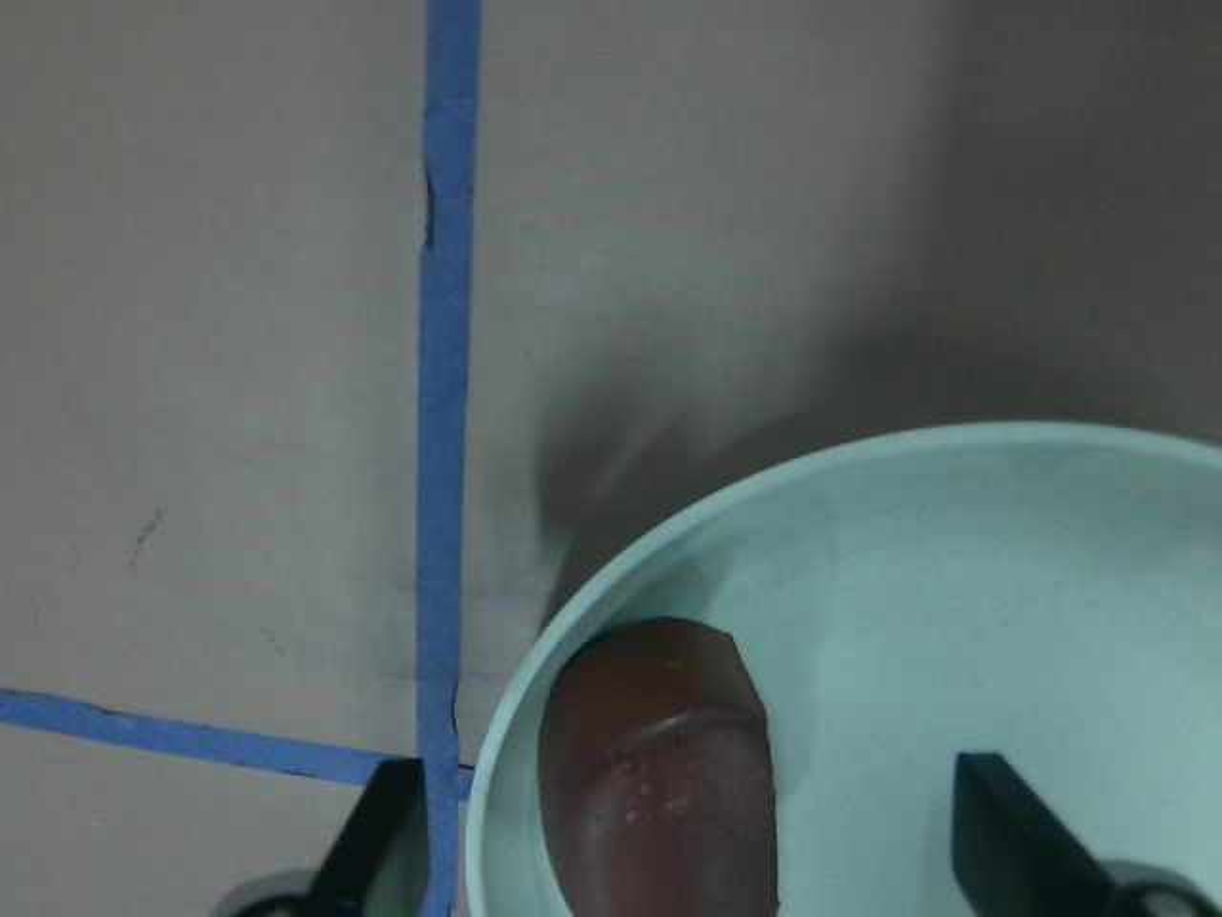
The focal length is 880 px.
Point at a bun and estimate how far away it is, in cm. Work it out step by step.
Location: (659, 757)
Edge pixels: (539, 767), (772, 767)
Span in the image = 772 - 539 = 233 px
Actual span ≈ 4.2 cm
Distance from the camera = focal length * actual span / span in the image = 880 * 4.2 / 233 = 15.9 cm
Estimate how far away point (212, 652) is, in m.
0.205
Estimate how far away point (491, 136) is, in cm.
16.0
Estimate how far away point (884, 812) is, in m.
0.186
